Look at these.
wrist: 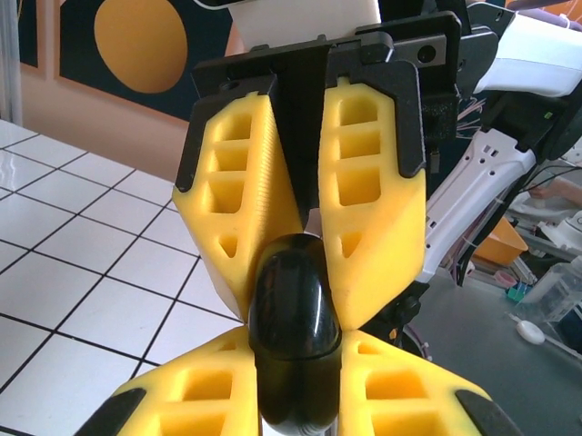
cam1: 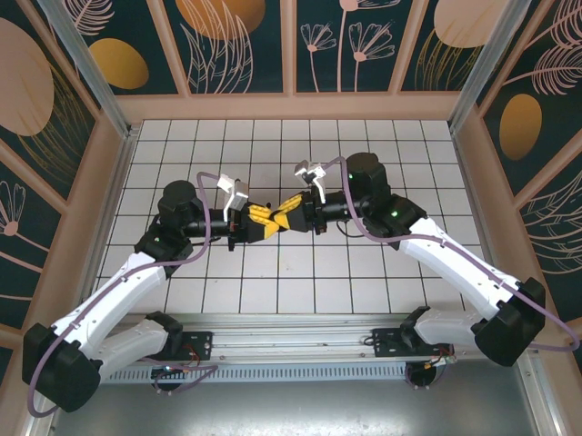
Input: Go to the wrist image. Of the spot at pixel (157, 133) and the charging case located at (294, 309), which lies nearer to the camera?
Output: The charging case located at (294, 309)
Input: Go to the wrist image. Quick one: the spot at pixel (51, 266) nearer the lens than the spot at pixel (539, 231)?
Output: Yes
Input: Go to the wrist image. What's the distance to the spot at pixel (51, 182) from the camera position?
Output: 601 mm
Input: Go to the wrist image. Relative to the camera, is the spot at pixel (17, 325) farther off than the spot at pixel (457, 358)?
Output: No
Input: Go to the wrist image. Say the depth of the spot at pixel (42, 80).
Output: 718 mm
